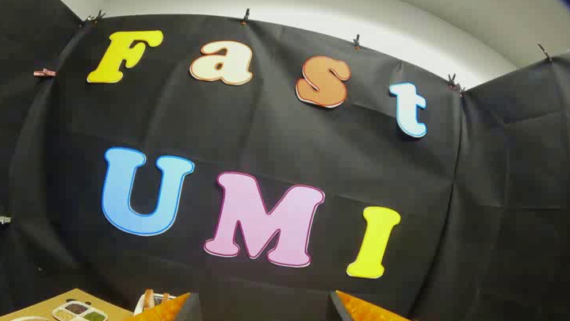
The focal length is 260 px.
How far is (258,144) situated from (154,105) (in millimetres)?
404

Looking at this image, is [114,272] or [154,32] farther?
[154,32]

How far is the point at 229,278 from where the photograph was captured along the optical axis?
2.391ft

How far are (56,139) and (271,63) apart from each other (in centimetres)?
89.3

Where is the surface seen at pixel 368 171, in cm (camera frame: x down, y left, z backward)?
(4.0, -29.5, -88.8)

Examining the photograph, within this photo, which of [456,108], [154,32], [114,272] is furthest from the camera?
[456,108]

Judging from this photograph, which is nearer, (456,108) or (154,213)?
(154,213)

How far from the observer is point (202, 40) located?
0.899 metres

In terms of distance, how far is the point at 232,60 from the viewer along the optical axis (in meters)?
0.897

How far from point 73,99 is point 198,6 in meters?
0.740

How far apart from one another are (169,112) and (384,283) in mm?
1051

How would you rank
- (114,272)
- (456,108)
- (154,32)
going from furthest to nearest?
1. (456,108)
2. (154,32)
3. (114,272)

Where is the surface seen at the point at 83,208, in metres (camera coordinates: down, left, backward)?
(0.170, 0.700, -0.691)

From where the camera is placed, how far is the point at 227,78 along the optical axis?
0.876 meters

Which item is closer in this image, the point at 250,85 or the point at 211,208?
the point at 211,208

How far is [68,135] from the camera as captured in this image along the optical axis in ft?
2.366

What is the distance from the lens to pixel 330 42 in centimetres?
99.5

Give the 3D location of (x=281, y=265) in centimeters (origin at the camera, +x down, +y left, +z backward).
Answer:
(38.1, 0.9, -76.7)

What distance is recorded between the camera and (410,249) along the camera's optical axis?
86.4 centimetres

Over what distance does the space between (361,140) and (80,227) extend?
3.525 feet

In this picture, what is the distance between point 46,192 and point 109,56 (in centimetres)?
67.6

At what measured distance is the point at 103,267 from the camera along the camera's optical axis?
667 mm

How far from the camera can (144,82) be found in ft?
2.686
